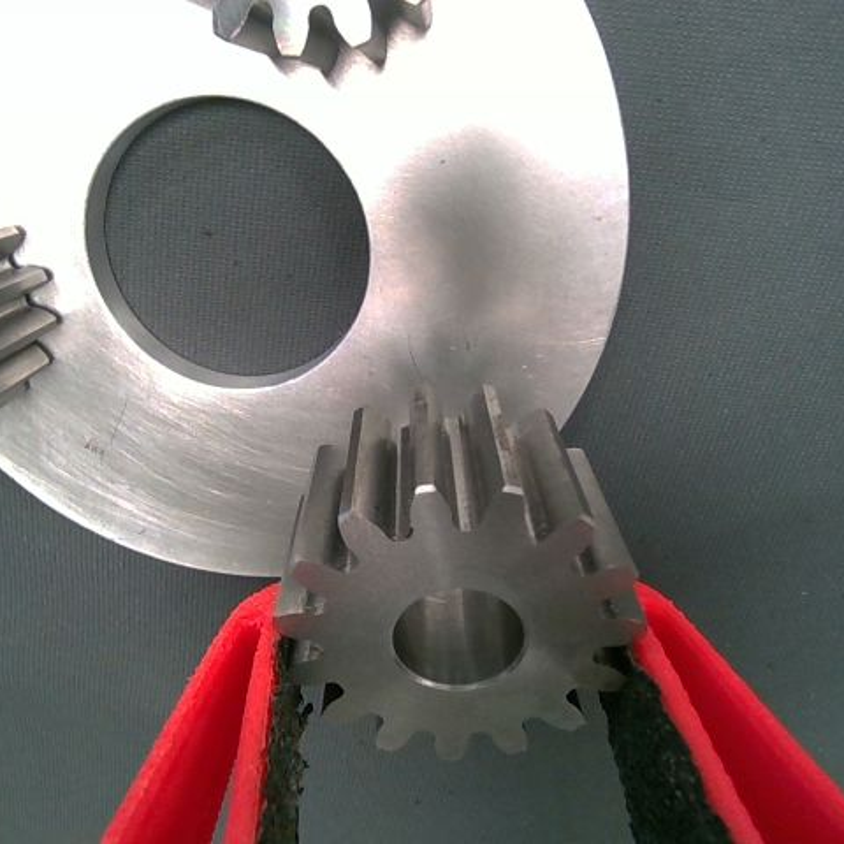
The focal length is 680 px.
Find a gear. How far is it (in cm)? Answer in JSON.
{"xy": [482, 552], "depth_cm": 7.2}
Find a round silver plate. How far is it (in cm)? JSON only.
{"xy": [479, 148], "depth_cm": 10.8}
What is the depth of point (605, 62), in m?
0.10
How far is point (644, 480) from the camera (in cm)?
14.0
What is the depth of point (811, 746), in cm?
17.1
